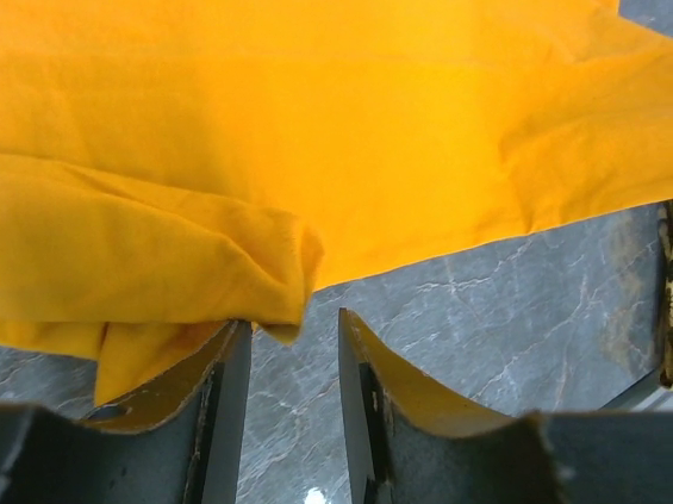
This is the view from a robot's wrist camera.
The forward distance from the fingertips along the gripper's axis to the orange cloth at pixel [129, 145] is 6 cm.
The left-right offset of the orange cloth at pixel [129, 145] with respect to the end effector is 6 cm to the left.
